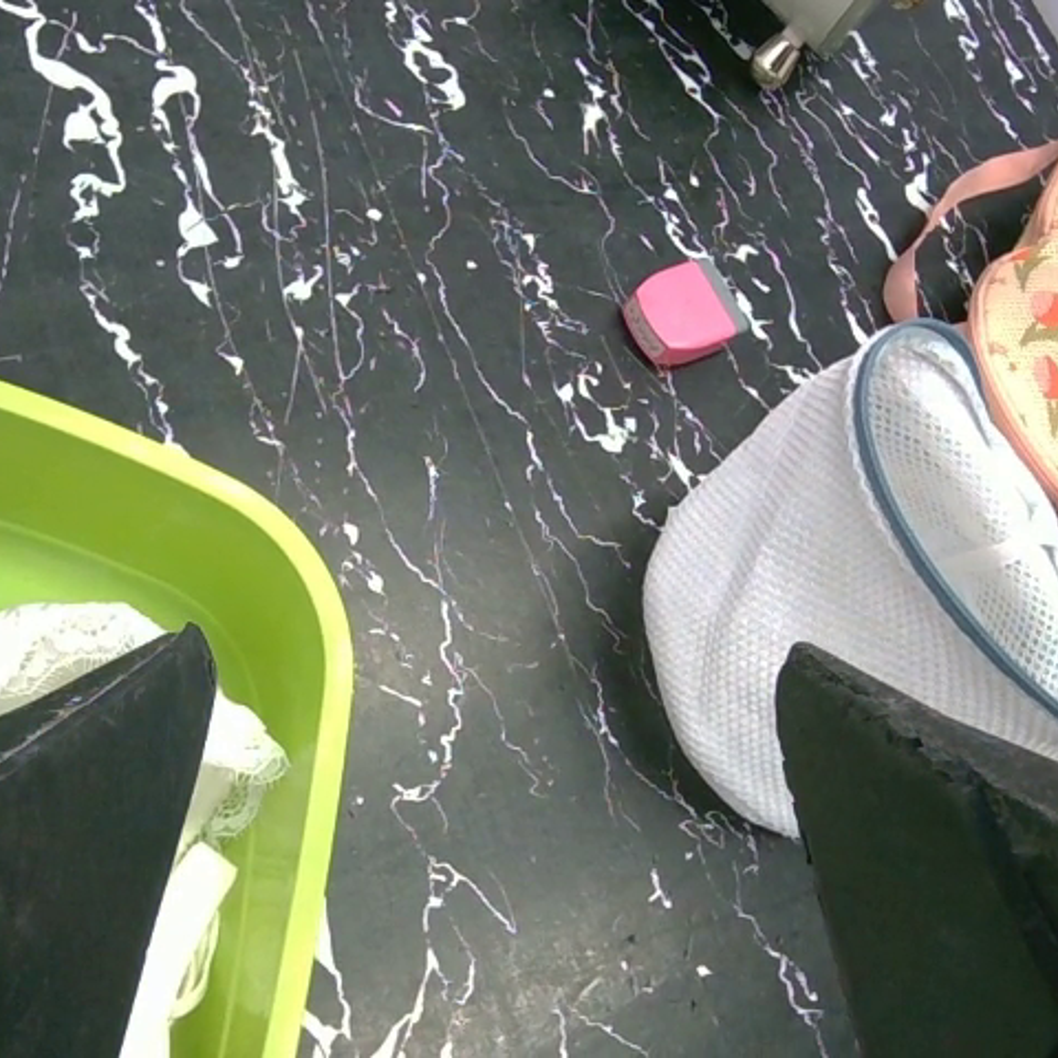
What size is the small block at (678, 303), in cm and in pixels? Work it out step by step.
Actual span ≈ 4.6 cm
Edge pixels: (661, 269), (704, 356)
Apparent span = √((704 − 661)² + (356 − 269)²) = 97 px
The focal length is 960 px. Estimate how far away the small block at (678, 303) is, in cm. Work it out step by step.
Distance = focal length × actual span ÷ apparent span = 960 × 4.6 ÷ 97 = 45.5 cm
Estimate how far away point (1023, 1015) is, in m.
0.078
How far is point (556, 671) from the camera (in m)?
0.385
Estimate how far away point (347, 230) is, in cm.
41.7
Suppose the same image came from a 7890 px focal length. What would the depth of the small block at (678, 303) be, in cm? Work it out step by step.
Distance = focal length × actual span ÷ apparent span = 7890 × 4.6 ÷ 97 = 374.2 cm
